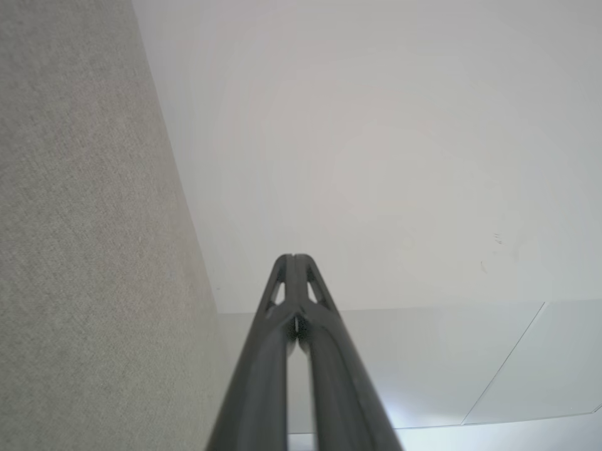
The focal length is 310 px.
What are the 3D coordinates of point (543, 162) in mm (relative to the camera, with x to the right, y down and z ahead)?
(448, -116, 562)

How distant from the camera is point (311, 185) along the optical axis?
599 millimetres

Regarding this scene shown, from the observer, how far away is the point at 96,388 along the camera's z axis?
219 millimetres

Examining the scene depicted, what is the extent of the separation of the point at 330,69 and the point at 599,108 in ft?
1.519

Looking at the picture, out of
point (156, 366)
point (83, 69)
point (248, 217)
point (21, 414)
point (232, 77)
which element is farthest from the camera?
point (248, 217)

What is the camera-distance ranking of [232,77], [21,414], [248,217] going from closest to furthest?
1. [21,414]
2. [232,77]
3. [248,217]

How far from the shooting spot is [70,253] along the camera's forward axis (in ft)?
0.638

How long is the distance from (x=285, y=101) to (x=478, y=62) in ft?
1.001

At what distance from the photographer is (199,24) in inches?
17.60

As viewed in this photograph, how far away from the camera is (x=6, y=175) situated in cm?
15.2

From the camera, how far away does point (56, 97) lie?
0.187 meters

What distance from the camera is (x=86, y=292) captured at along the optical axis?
0.686 feet

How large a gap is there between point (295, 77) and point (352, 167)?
187 millimetres

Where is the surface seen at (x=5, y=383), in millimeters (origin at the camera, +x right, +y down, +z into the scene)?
(-151, 81, 150)

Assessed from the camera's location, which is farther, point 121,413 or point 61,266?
point 121,413

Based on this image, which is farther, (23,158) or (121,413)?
(121,413)

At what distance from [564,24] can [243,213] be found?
2.014ft

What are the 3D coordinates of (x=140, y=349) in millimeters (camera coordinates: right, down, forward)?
(-145, 113, 279)

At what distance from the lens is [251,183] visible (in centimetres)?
59.8

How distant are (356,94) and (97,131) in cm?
39.3

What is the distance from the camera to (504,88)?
487 millimetres

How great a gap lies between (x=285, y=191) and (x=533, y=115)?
0.452m

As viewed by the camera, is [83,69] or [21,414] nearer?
[21,414]
